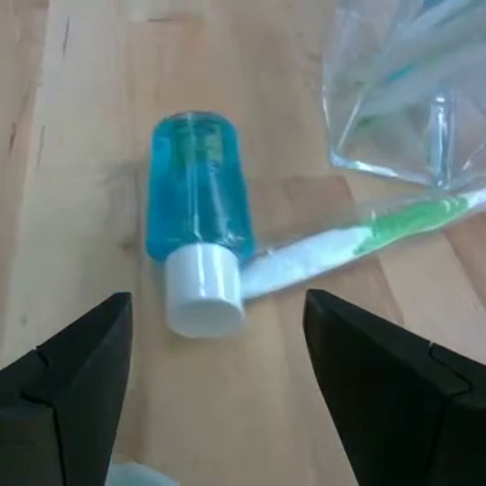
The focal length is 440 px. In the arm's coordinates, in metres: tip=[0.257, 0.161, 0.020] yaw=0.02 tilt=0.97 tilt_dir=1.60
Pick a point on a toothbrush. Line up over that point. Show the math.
Toothbrush: pixel (404, 222)
Going straight down, the gripper lands at: (219, 365)
Error right in the picture ≈ 0.075 m
Error up in the picture ≈ 0.059 m
Picture right, in the arm's axes = (cos(yaw), sin(yaw)) = (cos(0.02), sin(0.02)) = (1.000, 0.020)
Picture up, in the arm's axes = (-sin(yaw), cos(yaw)) = (-0.020, 1.000)
Move = error right × picture right + error up × picture up = 0.075 × (1.000, 0.020) + 0.059 × (-0.020, 1.000) = (0.074, 0.060) m
Target = tip + move = (0.257, 0.161) + (0.074, 0.060) = (0.331, 0.221) m
Distance to move = √(0.074² + 0.060²) = 0.095 m
Lined up before moving (within 0.02 m)? 0.095 ≥ 0.02, so no
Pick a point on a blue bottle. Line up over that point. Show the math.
Blue bottle: pixel (191, 189)
Going straight down, the gripper lands at: (219, 365)
Error right in the picture ≈ -0.009 m
Error up in the picture ≈ 0.051 m
Picture right, in the arm's axes = (cos(yaw), sin(yaw)) = (cos(0.02), sin(0.02)) = (1.000, 0.020)
Picture up, in the arm's axes = (-sin(yaw), cos(yaw)) = (-0.020, 1.000)
Move = error right × picture right + error up × picture up = -0.009 × (1.000, 0.020) + 0.051 × (-0.020, 1.000) = (-0.010, 0.051) m
Target = tip + move = (0.257, 0.161) + (-0.010, 0.051) = (0.247, 0.212) m
Distance to move = √((-0.010)² + 0.051²) = 0.052 m
Lined up before moving (within 0.02 m)? 0.052 ≥ 0.02, so no
